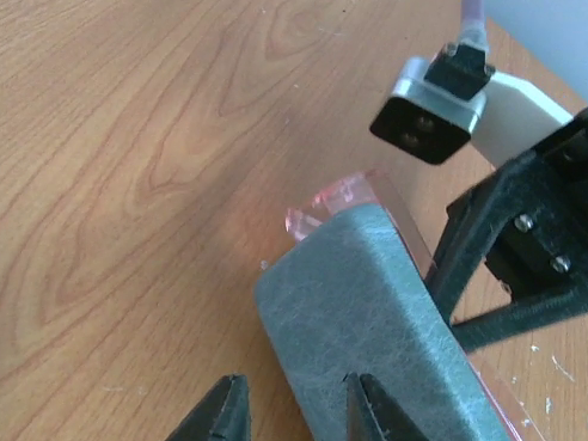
[INFO] point (422,13) to point (465,11) depth separation (m): 0.27
[INFO] point (178,268) depth (m): 0.20
[INFO] point (4,234) z-depth (m): 0.17
[INFO] straight-line distance point (465,11) to point (422,13) (m): 0.30
[INFO] farther of point (313,318) and point (173,215): point (173,215)
[INFO] point (329,171) z-depth (m): 0.28
